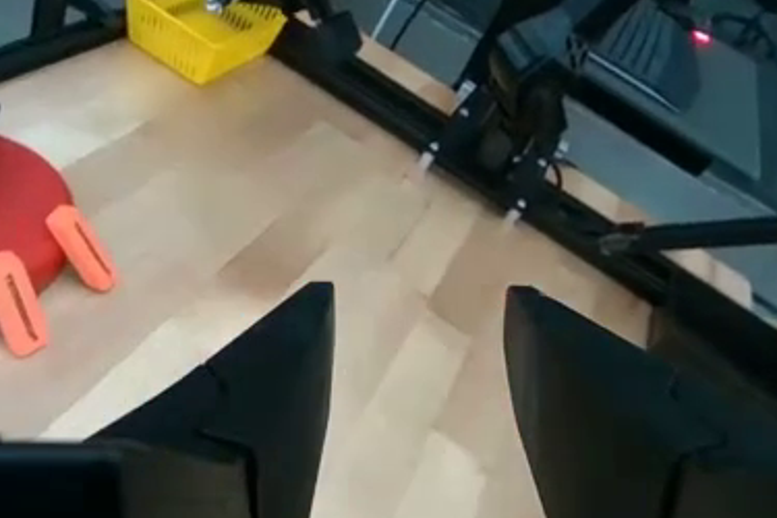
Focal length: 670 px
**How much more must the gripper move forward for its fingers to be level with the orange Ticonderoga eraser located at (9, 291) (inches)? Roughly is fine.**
about 9 in

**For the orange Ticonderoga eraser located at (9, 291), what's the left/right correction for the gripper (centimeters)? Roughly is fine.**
left: 21 cm

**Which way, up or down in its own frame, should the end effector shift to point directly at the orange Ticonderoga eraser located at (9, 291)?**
down

